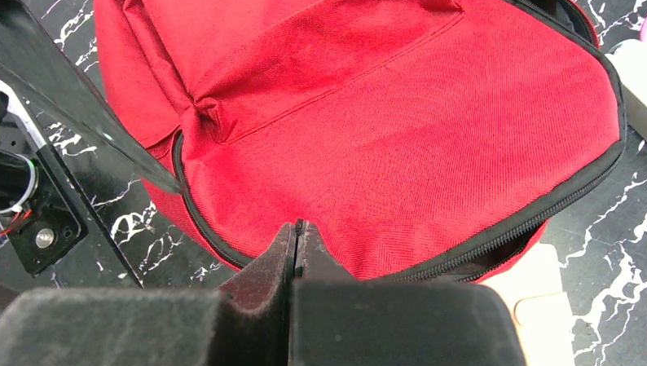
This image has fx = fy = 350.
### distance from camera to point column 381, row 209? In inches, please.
~7.8 inches

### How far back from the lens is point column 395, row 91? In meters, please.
~0.262 meters

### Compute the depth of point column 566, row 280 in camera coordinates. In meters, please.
~0.280 meters

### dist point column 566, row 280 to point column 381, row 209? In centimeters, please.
~19.2 centimeters

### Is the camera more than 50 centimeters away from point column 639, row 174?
no

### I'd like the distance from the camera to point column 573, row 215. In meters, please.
~0.293 meters

